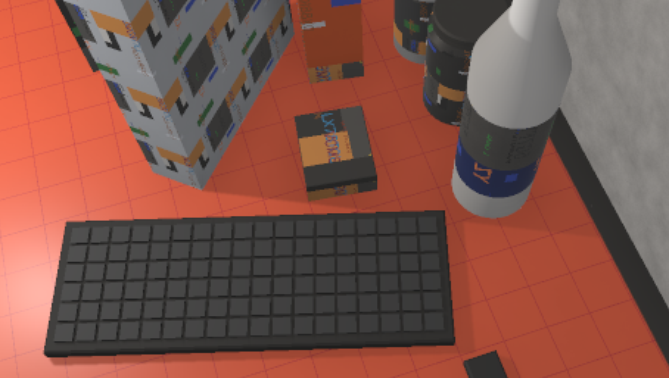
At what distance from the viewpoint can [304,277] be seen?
0.683 m

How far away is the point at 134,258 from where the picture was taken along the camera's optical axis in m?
0.703

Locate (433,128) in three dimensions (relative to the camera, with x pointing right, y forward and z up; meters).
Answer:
(0.101, 0.776, 0.061)

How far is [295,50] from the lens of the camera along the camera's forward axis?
2.741 ft

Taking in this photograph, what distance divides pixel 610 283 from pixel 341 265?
0.809 feet

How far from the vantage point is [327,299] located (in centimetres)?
67.1

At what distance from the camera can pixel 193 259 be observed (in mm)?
702

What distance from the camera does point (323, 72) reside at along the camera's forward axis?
2.620ft

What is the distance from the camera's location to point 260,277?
68.9 cm

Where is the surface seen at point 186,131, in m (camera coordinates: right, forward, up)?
(-0.130, 0.681, 0.050)

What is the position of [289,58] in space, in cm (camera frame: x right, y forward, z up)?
(-4.8, 83.1, 14.0)

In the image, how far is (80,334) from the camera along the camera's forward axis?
668mm

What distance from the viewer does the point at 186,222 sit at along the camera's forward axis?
721 millimetres
